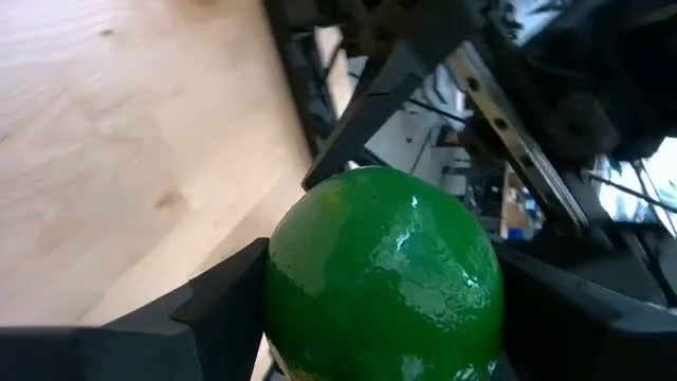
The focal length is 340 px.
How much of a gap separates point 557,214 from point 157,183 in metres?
0.28

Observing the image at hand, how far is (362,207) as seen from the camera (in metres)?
0.08

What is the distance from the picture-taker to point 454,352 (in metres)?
0.07

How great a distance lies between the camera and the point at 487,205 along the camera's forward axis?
4.71 meters

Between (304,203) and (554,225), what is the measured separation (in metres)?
0.12

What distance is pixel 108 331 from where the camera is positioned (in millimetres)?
40

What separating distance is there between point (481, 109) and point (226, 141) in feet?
0.88

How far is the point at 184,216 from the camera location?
0.31m

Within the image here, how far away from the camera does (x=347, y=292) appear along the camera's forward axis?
7.1cm

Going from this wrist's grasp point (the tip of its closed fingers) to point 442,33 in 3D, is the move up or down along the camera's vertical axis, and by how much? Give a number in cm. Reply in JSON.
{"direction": "up", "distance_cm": 7.1}

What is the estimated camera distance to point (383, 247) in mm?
73

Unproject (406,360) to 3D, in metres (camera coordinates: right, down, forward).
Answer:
(0.013, 0.034, 0.069)

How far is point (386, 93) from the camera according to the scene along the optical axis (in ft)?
0.38

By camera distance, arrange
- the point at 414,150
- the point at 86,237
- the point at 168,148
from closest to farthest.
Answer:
the point at 86,237 → the point at 168,148 → the point at 414,150

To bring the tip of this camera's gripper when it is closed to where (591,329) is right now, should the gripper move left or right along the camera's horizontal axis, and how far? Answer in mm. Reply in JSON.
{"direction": "right", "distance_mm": 34}

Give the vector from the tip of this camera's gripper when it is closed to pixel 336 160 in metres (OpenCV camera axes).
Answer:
(-0.012, -0.030, 0.008)

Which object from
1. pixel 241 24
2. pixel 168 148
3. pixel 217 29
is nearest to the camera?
pixel 168 148

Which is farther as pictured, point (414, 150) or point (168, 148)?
point (414, 150)

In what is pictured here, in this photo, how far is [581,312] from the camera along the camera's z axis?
0.201ft

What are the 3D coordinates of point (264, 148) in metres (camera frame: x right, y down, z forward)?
(-0.089, -0.053, 0.401)

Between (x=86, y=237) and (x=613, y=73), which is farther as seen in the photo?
(x=86, y=237)

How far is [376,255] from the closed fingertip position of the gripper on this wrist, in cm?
3.8

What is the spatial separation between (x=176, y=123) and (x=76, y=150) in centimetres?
8.2

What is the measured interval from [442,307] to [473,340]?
10 mm

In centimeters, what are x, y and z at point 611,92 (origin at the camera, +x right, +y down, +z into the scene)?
(9.7, -3.6, 12.2)

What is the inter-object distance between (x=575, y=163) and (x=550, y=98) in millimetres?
31

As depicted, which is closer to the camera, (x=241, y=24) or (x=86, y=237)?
(x=86, y=237)
